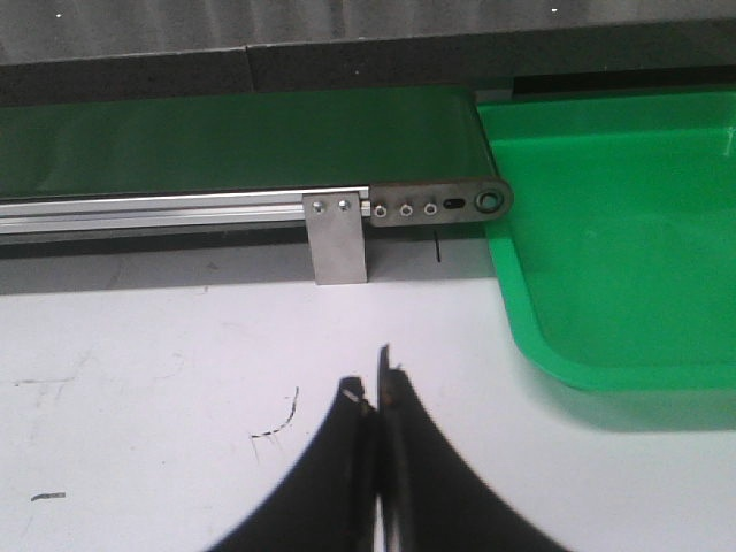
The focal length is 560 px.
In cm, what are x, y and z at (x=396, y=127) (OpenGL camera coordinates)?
(2.2, 9.2, -38.4)

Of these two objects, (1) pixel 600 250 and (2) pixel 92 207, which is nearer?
(2) pixel 92 207

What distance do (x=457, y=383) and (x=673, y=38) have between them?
35.1 centimetres

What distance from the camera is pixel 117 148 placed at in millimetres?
384

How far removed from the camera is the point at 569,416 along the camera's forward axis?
0.900ft

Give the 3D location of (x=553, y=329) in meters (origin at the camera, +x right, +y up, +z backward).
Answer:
(0.107, -0.038, -0.322)

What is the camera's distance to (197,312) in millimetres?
355

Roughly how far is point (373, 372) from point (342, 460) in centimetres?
22.8

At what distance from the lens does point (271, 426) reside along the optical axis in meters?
0.283

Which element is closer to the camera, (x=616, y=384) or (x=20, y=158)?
(x=616, y=384)

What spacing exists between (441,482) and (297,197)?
0.875 ft

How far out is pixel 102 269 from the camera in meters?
0.396

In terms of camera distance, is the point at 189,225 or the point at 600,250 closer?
the point at 189,225

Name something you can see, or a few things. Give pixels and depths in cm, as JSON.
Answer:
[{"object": "green tray", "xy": [621, 231], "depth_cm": 38.8}]

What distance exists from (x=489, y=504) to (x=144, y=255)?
380 millimetres

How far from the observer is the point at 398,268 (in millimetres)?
375

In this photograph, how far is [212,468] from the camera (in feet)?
0.875

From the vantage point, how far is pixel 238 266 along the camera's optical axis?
1.277 ft
